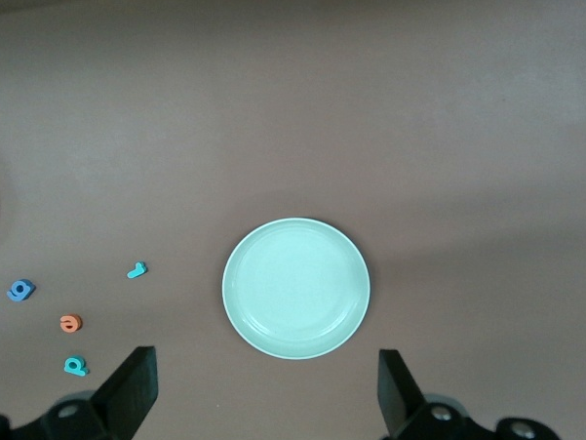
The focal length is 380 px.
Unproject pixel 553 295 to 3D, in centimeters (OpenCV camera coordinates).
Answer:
(36.6, 10.6, 52.3)

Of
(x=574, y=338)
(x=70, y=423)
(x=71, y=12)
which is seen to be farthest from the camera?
(x=574, y=338)

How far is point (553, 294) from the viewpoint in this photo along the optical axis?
20.61 inches

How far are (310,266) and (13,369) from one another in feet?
1.535

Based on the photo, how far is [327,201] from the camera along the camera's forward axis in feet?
1.679

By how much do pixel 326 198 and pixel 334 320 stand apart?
0.563 ft

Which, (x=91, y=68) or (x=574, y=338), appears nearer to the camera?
(x=91, y=68)

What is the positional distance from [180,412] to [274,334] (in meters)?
0.193

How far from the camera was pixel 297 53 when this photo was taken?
484mm

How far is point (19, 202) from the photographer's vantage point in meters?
0.521

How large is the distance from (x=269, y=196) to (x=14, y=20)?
0.399m

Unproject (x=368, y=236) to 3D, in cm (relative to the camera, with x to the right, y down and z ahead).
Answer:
(10.3, 2.3, 51.7)

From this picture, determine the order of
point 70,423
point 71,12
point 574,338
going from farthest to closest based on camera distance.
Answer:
point 574,338
point 71,12
point 70,423

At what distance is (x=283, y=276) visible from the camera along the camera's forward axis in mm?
525

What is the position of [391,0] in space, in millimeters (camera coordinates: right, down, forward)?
(125, -278, 473)

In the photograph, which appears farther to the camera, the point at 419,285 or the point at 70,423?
the point at 419,285

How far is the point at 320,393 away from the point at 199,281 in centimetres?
24.2

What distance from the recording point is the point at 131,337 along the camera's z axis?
547 millimetres

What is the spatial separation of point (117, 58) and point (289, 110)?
0.234 m

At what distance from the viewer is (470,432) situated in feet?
0.330

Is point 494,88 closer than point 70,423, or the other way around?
point 70,423

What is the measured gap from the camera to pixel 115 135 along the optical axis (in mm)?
504

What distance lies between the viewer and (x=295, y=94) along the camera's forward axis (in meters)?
0.492
